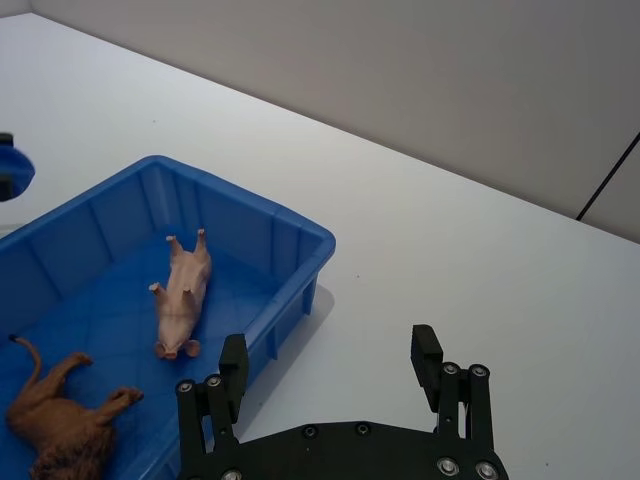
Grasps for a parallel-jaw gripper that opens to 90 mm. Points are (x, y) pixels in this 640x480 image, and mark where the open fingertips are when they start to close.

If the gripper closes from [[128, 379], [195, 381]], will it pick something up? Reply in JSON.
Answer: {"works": false, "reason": "off_balance"}

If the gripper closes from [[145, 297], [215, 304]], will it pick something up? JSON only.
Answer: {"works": true}

